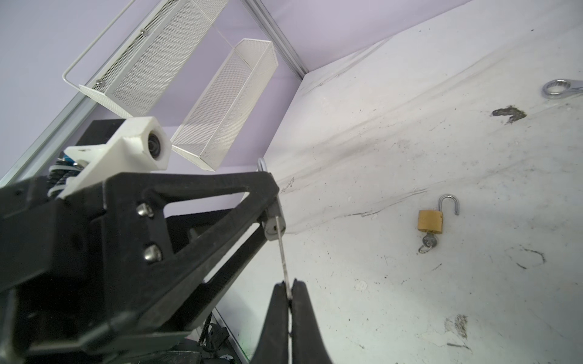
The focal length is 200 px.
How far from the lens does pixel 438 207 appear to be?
259mm

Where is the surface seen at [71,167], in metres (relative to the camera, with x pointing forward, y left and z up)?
(0.141, 0.150, 0.005)

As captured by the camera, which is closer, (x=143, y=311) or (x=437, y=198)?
(x=143, y=311)

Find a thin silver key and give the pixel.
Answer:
[282,252]

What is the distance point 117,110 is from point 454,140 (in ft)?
1.868

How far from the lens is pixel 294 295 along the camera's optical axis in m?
0.081

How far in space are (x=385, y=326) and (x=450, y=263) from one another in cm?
9.9

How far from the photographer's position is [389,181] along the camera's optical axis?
321 mm

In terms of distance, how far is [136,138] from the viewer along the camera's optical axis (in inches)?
5.48

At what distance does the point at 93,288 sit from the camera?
0.233 ft

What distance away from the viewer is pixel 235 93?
58.6 cm

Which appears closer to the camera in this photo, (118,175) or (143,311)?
(143,311)

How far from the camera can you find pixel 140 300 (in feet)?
0.229

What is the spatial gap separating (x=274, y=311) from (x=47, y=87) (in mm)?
571

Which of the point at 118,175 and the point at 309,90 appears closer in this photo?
the point at 118,175

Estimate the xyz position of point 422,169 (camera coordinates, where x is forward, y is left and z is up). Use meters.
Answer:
(0.297, -0.196, 0.009)

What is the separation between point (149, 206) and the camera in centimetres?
9.5

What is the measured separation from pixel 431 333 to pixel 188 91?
0.623 meters
